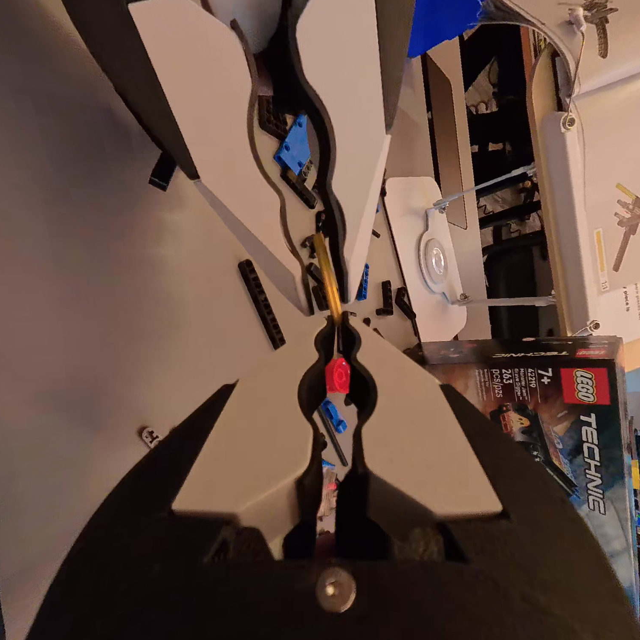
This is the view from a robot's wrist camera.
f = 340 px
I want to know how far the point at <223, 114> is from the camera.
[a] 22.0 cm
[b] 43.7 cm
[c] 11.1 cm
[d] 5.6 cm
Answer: [c] 11.1 cm
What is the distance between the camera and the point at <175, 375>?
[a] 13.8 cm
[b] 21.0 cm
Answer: [b] 21.0 cm
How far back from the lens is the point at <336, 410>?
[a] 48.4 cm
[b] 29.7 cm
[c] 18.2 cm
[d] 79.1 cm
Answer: [b] 29.7 cm
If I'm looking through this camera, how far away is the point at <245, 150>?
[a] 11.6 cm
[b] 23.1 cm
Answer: [a] 11.6 cm
